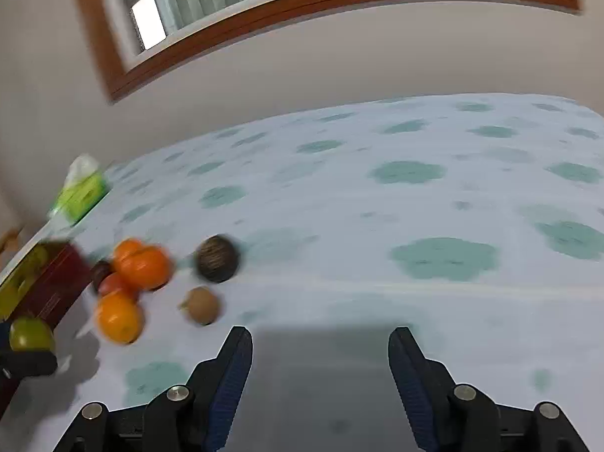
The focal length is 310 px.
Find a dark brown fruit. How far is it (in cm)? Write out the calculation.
Location: (216, 257)
Edges: (201, 275), (233, 243)
Span in pixels = √((233 - 201)² + (275 - 243)²) = 45 px
Real span ≈ 3.3 cm
Distance from the camera = focal length · real span / span in pixels = 310 · 3.3 / 45 = 22.7 cm
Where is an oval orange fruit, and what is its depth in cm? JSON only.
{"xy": [117, 315], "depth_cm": 18.0}
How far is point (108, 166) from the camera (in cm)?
107.4
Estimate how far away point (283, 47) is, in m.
0.655
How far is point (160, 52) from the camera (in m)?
0.705
